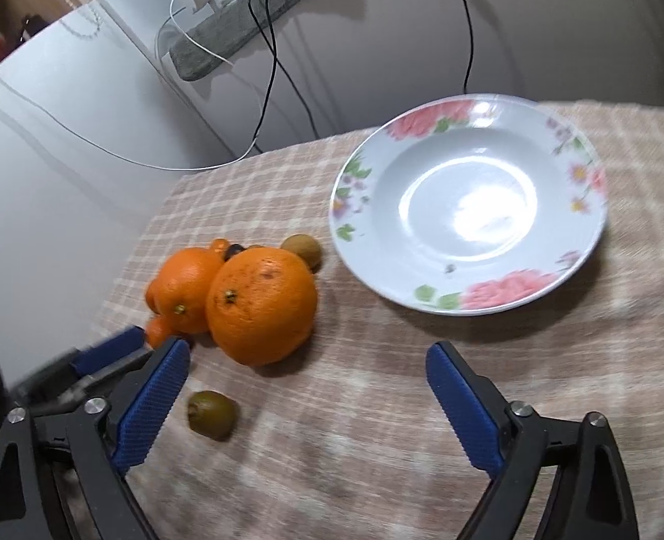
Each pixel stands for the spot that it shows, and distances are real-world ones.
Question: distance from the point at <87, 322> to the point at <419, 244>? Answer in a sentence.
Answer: distance from the point at <87, 322> to the point at <419, 244> is roughly 44.1 centimetres

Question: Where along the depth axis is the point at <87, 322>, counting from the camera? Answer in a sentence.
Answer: The point at <87, 322> has a depth from the camera of 34.2 centimetres.

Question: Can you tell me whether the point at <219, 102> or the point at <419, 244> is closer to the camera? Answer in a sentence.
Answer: Of the point at <219, 102> and the point at <419, 244>, the lower depth value goes to the point at <419, 244>.

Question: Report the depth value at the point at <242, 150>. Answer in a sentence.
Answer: From where the picture was taken, the point at <242, 150> is about 57.1 centimetres away.

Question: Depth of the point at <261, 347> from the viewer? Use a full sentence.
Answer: The distance from the camera to the point at <261, 347> comes out to 16.3 centimetres.

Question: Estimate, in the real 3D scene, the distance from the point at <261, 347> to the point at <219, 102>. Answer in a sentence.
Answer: Measured in 3D, the distance from the point at <261, 347> to the point at <219, 102> is 49.1 centimetres.

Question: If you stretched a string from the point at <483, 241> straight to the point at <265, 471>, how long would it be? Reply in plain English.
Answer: Straight-line distance, the point at <483, 241> to the point at <265, 471>: 18.4 centimetres.

